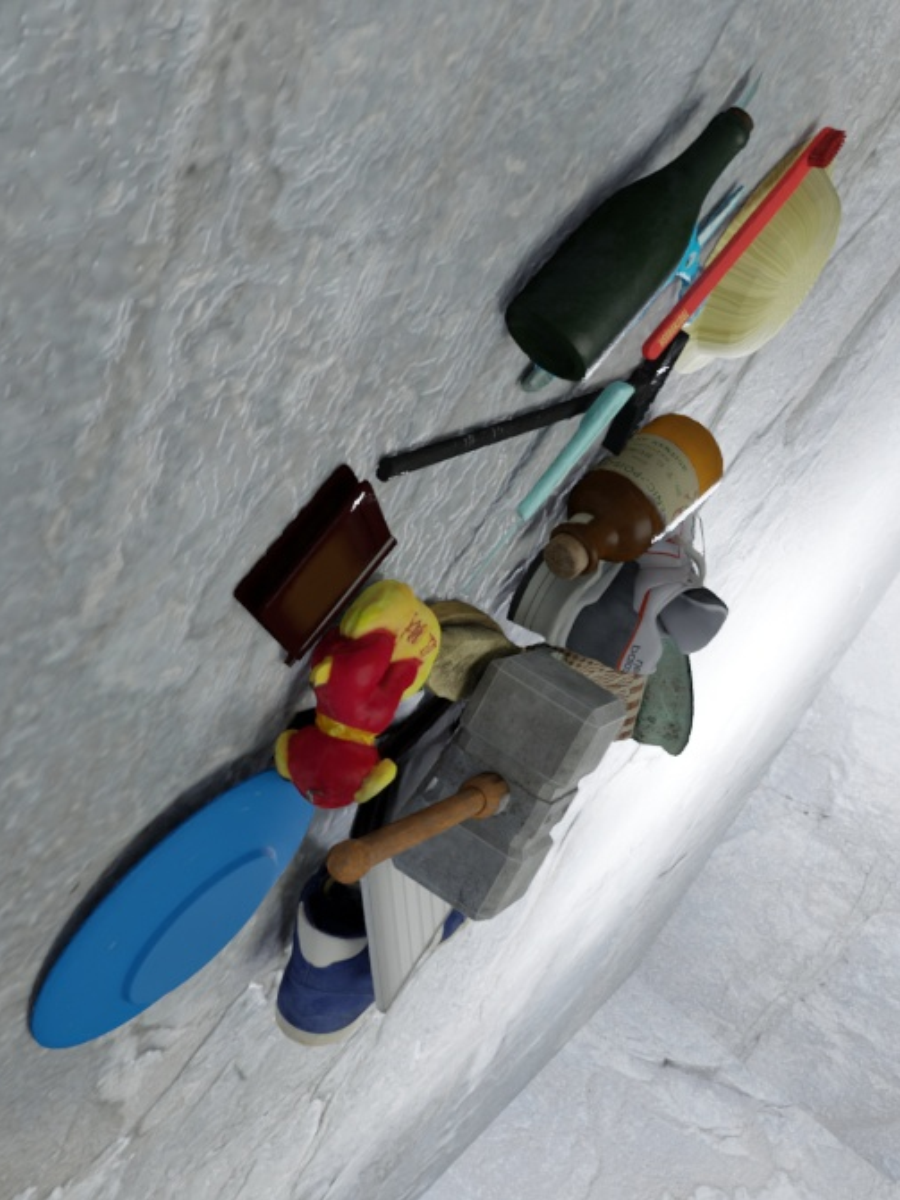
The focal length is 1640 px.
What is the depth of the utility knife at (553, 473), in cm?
101.1
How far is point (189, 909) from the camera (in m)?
0.968
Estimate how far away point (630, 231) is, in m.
0.917
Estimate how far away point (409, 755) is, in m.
1.151
